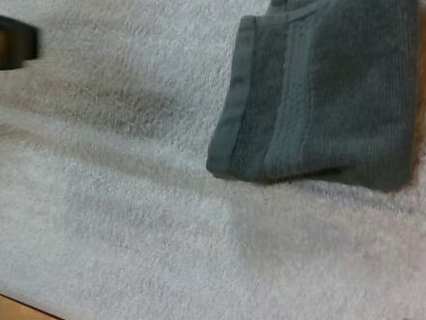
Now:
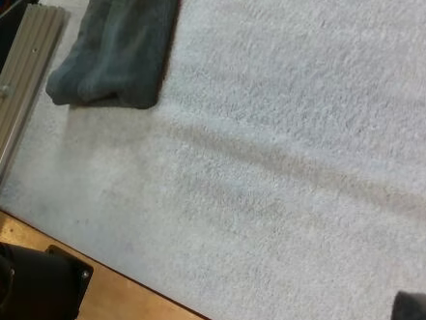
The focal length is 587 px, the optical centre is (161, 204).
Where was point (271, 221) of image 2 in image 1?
[162, 233]
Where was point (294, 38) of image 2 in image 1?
[171, 52]
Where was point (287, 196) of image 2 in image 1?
[175, 207]
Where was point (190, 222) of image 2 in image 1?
[82, 240]
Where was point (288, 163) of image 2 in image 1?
[174, 175]
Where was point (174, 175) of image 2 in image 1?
[63, 194]
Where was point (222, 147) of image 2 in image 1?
[110, 162]
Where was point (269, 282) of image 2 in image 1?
[163, 294]
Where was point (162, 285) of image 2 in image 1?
[57, 307]
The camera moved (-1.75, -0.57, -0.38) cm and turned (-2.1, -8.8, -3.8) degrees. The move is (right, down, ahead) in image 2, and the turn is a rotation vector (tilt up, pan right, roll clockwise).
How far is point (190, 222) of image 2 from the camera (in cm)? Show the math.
In image 1: (82, 240)
Lens distortion: small
With the camera's turn undone = (82, 240) rotated by (2.1, 8.8, 3.8) degrees = (171, 216)
Disparity in x = 171 - 190 = -19 px
Pixels from centre = 171 - 161 = 10 px
Depth = (focal length × move right - pixels from centre × move ahead) / disparity = (587 × (-1.75) - 10 × (-0.38)) / (-19) = (-1027.25 - (-3.8)) / (-19) = -1023.45 / (-19) = 53.9 cm
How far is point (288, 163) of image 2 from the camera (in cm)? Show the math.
In image 1: (174, 175)
Lens distortion: small
With the camera's turn undone = (174, 175) rotated by (2.1, 8.8, 3.8) degrees = (268, 157)
Disparity in x = 268 - 288 = -20 px
Pixels from centre = 268 - 161 = 107 px
Depth = (focal length × move right - pixels from centre × move ahead) / disparity = (587 × (-1.75) - 107 × (-0.38)) / (-20) = (-1027.25 - (-40.66)) / (-20) = -986.59 / (-20) = 49.3 cm
